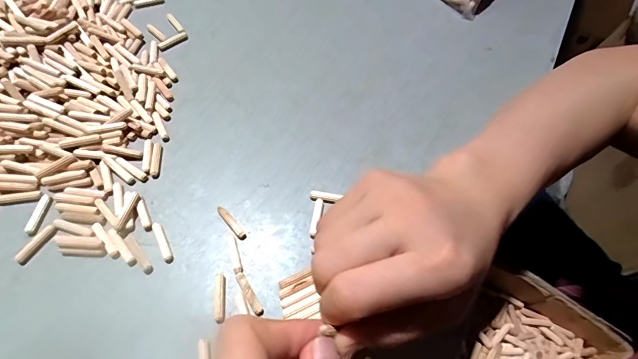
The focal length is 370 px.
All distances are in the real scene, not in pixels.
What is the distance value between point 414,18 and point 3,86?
0.37 metres

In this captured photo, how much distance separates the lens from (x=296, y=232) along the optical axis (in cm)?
26.8

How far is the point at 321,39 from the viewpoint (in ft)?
1.18

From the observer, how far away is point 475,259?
172mm

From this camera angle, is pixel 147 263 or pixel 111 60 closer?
pixel 147 263

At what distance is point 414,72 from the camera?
0.35 metres

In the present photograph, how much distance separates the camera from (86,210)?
26.3 cm

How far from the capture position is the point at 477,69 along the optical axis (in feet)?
1.18

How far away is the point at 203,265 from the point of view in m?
0.25

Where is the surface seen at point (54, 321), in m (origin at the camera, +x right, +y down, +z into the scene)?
(-0.167, 0.090, 0.232)

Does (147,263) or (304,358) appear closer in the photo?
(304,358)

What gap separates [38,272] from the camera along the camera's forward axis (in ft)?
0.81

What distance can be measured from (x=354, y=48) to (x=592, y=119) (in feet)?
0.69

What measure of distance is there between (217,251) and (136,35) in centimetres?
23.2

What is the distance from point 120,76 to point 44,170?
0.10 metres

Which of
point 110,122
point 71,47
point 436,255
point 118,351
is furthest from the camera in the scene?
point 71,47

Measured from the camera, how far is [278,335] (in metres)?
0.17

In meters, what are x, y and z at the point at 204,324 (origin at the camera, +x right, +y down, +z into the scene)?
(-0.073, 0.093, 0.235)

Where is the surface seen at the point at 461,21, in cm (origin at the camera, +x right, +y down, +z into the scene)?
(15.1, -16.8, 38.8)

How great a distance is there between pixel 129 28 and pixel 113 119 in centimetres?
11.4

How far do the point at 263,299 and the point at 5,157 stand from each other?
0.716ft

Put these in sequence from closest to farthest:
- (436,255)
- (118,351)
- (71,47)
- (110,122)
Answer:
(436,255), (118,351), (110,122), (71,47)

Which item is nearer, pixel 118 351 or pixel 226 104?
pixel 118 351
